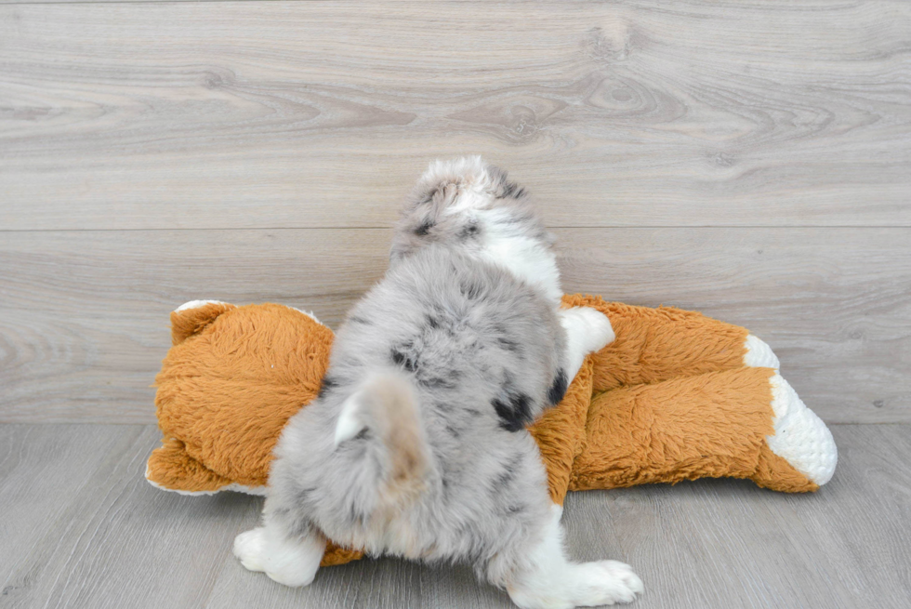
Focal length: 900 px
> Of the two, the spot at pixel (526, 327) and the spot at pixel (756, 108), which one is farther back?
the spot at pixel (756, 108)
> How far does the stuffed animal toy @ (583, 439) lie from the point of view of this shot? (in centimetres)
about 65.5 cm
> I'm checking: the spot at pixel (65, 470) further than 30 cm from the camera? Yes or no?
yes
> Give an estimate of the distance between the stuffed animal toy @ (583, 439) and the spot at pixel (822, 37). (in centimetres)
about 35.0 cm
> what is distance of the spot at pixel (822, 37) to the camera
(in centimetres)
about 67.7 cm
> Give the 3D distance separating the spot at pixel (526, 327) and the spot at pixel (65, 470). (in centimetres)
about 39.2 cm
